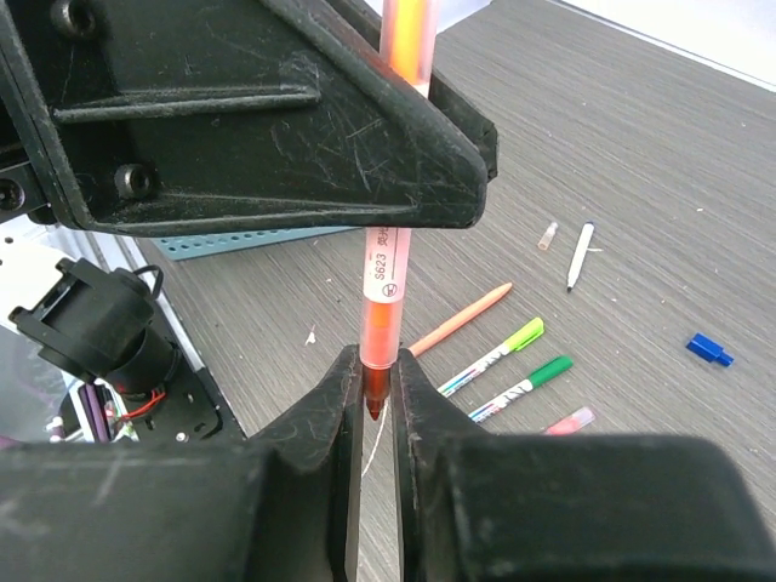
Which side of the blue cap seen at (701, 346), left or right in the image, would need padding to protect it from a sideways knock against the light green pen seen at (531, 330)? left
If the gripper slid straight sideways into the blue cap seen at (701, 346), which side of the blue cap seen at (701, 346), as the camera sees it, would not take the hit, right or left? right
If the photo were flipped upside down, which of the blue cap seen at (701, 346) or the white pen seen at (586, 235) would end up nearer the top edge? the blue cap
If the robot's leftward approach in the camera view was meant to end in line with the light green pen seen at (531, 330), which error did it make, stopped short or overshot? overshot
